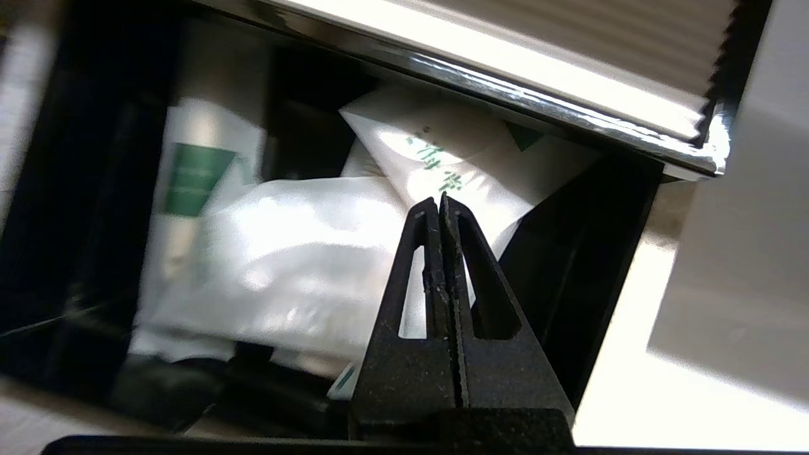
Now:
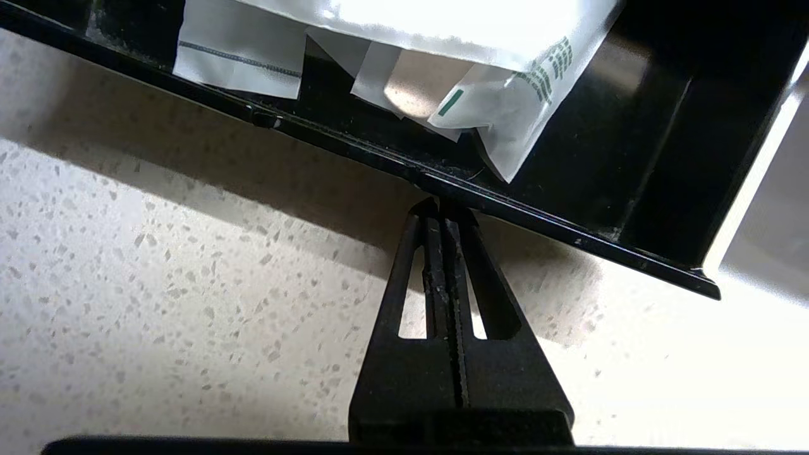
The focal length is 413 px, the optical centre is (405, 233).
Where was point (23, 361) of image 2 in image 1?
out of view
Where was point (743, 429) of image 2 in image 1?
out of view
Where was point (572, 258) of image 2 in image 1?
hidden
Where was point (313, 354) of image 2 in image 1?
out of view
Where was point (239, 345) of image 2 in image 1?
out of view
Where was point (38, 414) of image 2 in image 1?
out of view
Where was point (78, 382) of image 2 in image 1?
out of view
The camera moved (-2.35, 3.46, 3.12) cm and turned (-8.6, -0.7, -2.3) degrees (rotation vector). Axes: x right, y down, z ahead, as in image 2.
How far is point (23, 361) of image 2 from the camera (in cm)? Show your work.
In image 1: out of view, so can't triangulate
Depth ≈ 16.8 cm
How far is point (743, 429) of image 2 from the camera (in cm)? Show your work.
In image 1: out of view, so can't triangulate
Depth ≈ 17.8 cm
